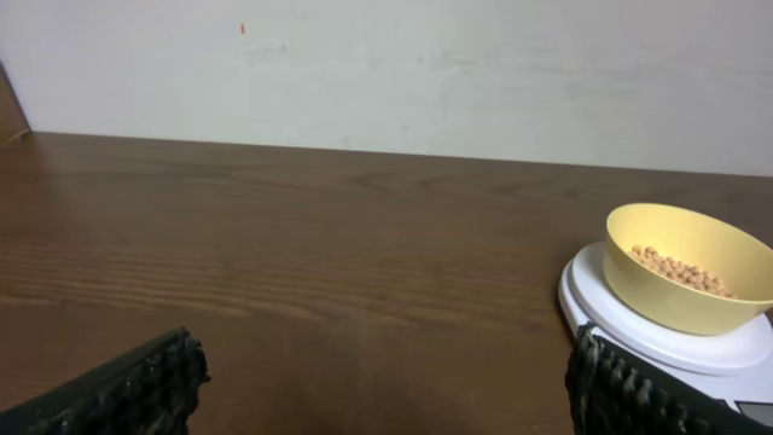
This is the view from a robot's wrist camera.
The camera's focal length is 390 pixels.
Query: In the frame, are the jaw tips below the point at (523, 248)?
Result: Yep.
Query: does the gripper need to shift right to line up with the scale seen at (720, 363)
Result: Yep
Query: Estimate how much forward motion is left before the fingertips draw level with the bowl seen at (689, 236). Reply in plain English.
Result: The remaining forward travel before the fingers are even with the bowl seen at (689, 236) is 21.8 centimeters.
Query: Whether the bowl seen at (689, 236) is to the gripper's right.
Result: Yep
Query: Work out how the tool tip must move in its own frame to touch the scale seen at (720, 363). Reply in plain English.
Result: Using the gripper's own axes, the move from the fingertips to the scale seen at (720, 363) is 22.4 centimeters to the right, 13.2 centimeters down and 12.3 centimeters forward.
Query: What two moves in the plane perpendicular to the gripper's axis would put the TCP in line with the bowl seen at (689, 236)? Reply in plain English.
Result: To line the gripper up with the bowl seen at (689, 236) in its own frame, it should move 25.3 centimeters to the right and 8.6 centimeters down.
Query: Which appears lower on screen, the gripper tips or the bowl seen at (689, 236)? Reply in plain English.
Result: In the image, the gripper tips appear lower than the bowl seen at (689, 236).
